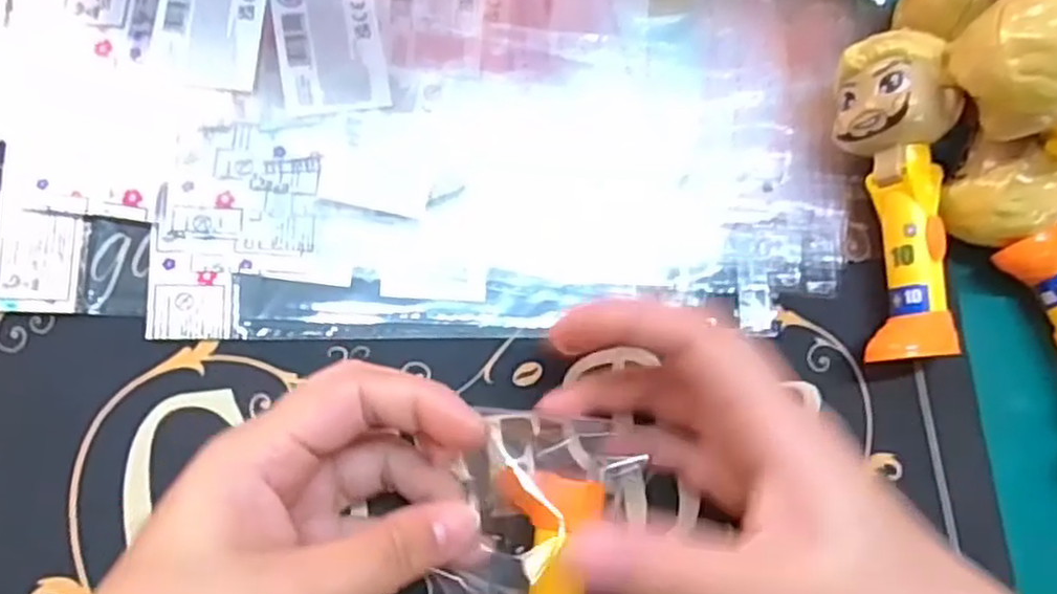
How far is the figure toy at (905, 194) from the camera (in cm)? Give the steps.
Edges: (895, 30), (895, 363)
True size: about 12.6 cm
Size in pixels = 363 - 30 = 333 px
Focal length: about 750 px
Distance from the camera = focal length * true size / size in pixels = 750 * 12.6 / 333 = 28.4 cm
